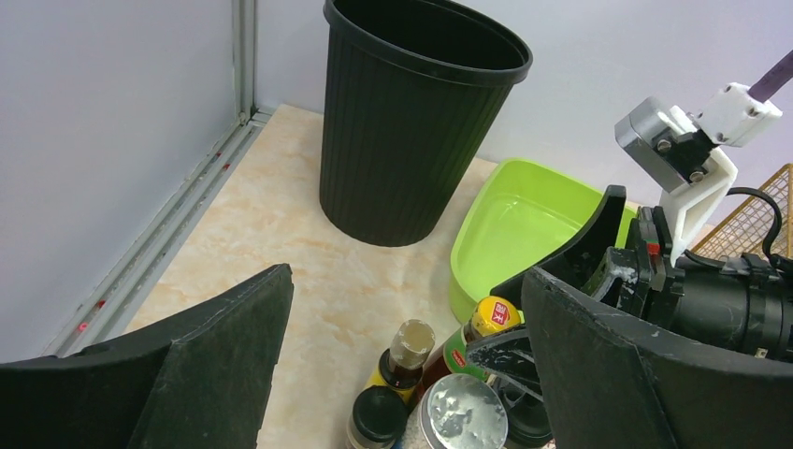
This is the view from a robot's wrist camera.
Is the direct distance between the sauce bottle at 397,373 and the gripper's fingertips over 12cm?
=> yep
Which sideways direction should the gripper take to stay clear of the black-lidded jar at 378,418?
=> right
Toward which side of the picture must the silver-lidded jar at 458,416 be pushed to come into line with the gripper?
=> left
